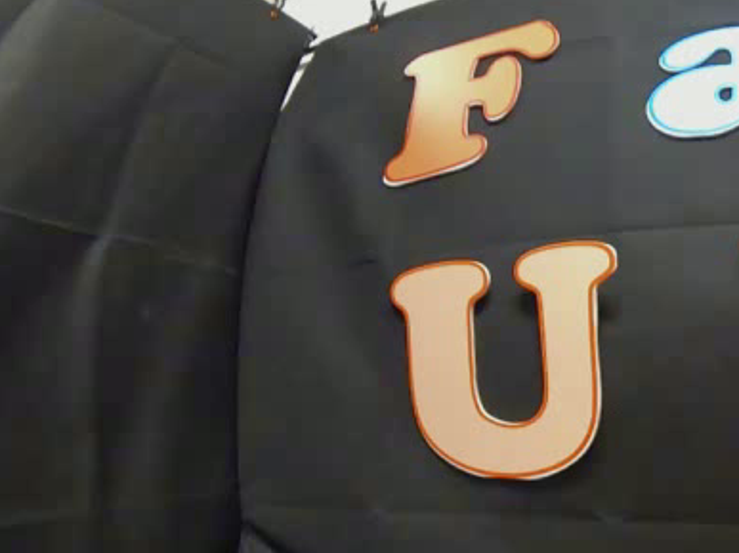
estimated depth of point [224, 237]: 39.5 in
camera-nearest of point [613, 52] and point [224, 273]: point [613, 52]
point [442, 10] depth from viewpoint: 38.0 in
viewer distance to point [220, 168]: 39.7 in
point [361, 447] depth (from camera): 32.5 in
camera-to-point [188, 546] distance: 33.4 in
